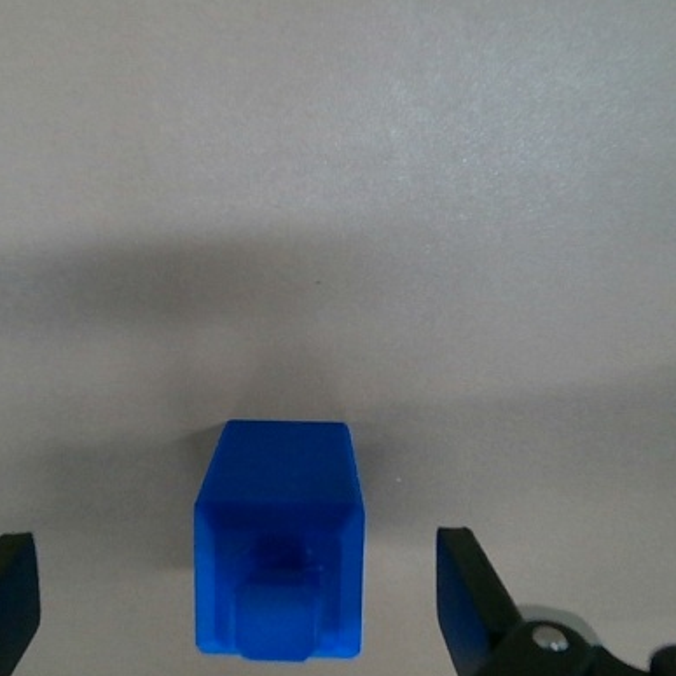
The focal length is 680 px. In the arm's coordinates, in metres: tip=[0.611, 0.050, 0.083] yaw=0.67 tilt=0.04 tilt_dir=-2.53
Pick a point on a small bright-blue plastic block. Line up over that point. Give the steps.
Small bright-blue plastic block: pixel (280, 503)
Going straight down, the gripper lands at: (258, 465)
Error right in the picture ≈ 0.006 m
Error up in the picture ≈ -0.005 m
Picture right, in the arm's axes = (cos(yaw), sin(yaw)) = (cos(0.67), sin(0.67)) = (0.784, 0.621)
Picture up, in the arm's axes = (-sin(yaw), cos(yaw)) = (-0.621, 0.784)
Move = error right * picture right + error up * picture up = 0.006 * (0.784, 0.621) + (-0.005) * (-0.621, 0.784) = (0.008, 0.000) m
Target = tip + move = (0.611, 0.050) + (0.008, 0.000) = (0.619, 0.050) m
Length of the move = sqrt(0.008^2 + 0.000^2) = 0.008 m
Lined up before the move (within 0.02 m)? 0.008 < 0.02, so yes
